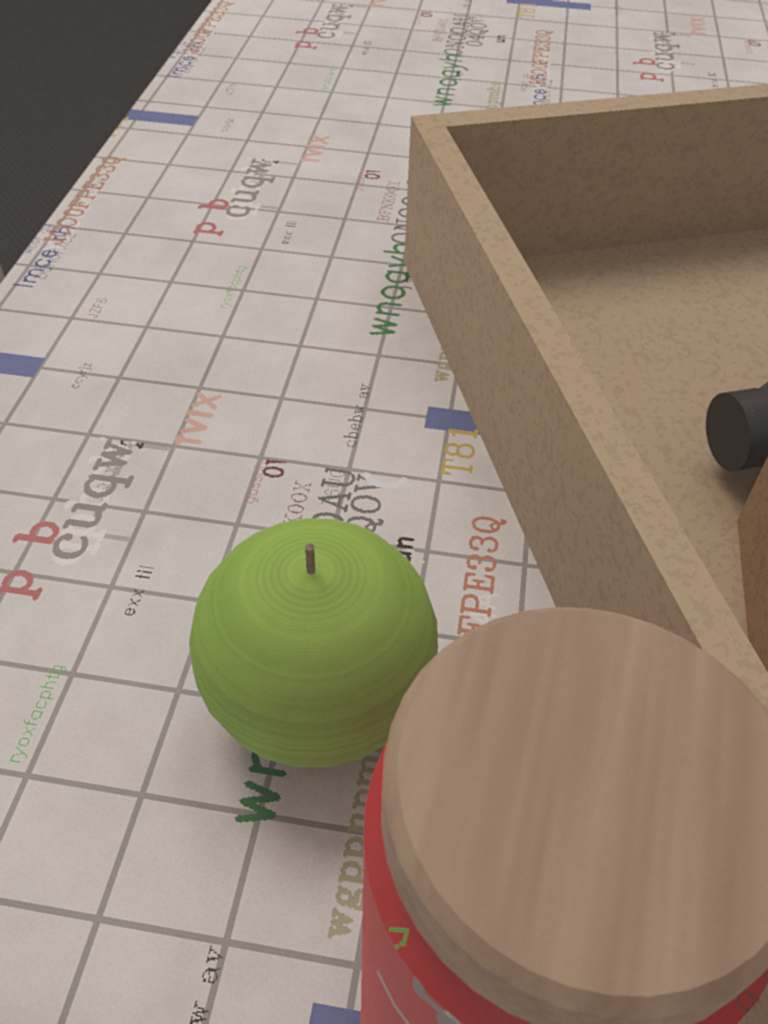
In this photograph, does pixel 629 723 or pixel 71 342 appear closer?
pixel 629 723

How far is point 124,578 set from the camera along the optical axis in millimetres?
330

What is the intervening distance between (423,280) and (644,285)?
110mm

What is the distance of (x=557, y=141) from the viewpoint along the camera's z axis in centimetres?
42.0

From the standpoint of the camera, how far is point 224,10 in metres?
0.669

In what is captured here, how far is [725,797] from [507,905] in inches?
1.36

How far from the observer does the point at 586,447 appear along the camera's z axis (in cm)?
27.6

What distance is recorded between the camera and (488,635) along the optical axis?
0.471 feet

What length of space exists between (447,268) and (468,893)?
312 mm

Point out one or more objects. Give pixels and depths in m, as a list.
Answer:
- jar [568, 832]: 0.123 m

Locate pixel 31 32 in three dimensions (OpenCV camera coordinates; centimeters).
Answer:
(-106.6, -145.0, 278.9)

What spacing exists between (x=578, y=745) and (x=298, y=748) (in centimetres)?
13.1

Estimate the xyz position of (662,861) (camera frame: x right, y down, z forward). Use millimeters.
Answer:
(36, 46, 121)

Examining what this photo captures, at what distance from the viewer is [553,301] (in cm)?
44.0

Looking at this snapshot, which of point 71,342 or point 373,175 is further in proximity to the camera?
point 373,175

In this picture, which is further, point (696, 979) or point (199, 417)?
point (199, 417)

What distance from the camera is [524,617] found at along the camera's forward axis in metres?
0.146

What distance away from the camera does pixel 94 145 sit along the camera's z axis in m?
2.344
